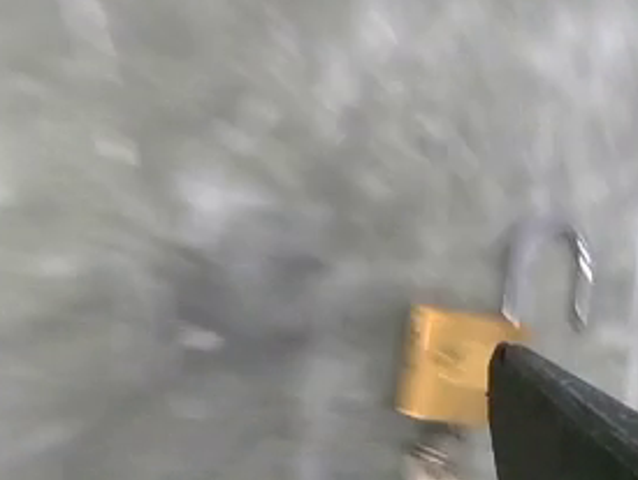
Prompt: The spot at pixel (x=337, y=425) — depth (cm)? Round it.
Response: The spot at pixel (x=337, y=425) sits about 26 cm away.

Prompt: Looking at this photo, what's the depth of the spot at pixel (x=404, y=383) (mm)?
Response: About 263 mm from the camera.

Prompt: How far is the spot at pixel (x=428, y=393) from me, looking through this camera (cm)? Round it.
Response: Around 26 cm.

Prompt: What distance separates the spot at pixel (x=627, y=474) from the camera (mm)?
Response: Estimated at 95 mm.

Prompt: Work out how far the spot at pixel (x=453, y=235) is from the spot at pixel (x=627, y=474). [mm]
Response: About 182 mm.

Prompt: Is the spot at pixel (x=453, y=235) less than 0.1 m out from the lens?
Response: Nope

